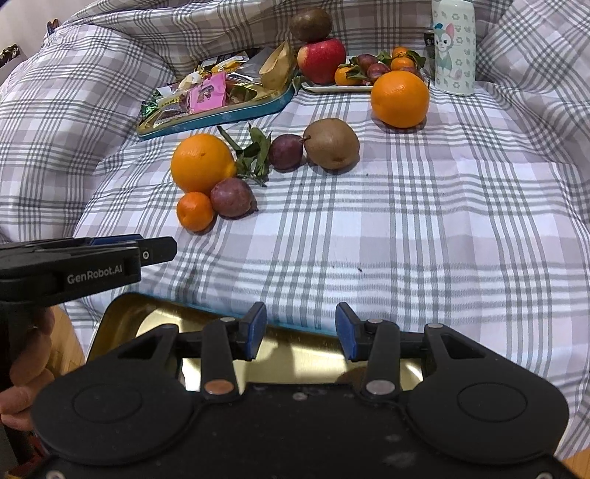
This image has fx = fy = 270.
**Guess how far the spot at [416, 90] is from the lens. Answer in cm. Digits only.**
25

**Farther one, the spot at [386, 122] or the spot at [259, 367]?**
spot at [386, 122]

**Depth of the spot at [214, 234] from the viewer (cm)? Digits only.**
27

